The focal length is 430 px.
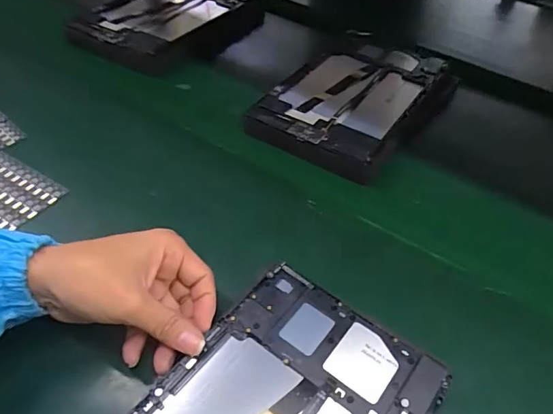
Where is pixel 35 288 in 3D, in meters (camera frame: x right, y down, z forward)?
(-0.143, 0.050, 0.284)

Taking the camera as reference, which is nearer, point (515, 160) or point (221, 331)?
point (221, 331)

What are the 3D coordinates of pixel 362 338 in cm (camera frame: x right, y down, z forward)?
(6.0, 9.0, 28.8)

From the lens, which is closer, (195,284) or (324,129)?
(195,284)

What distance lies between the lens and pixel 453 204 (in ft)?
1.294

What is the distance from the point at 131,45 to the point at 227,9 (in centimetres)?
15.5

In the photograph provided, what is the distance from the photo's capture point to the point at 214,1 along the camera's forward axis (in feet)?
2.118

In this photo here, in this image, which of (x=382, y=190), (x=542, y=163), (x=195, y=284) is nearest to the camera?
(x=195, y=284)

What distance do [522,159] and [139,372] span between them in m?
0.497

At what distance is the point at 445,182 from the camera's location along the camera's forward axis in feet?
1.339

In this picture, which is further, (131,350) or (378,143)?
(378,143)

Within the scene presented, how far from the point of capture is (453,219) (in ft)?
1.261

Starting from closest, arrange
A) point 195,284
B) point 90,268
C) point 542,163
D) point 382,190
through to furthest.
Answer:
point 90,268
point 195,284
point 382,190
point 542,163

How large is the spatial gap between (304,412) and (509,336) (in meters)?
0.165

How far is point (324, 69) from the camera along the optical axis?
523mm

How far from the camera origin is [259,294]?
1.033 feet

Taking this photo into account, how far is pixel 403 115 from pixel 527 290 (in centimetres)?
22.5

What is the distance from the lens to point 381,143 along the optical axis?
428mm

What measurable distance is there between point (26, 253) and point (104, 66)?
1.215ft

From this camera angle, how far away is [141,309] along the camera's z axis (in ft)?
0.920

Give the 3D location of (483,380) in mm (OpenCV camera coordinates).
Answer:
(147, 123, 285)

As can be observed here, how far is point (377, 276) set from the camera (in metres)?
0.376

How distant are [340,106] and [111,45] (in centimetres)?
29.9
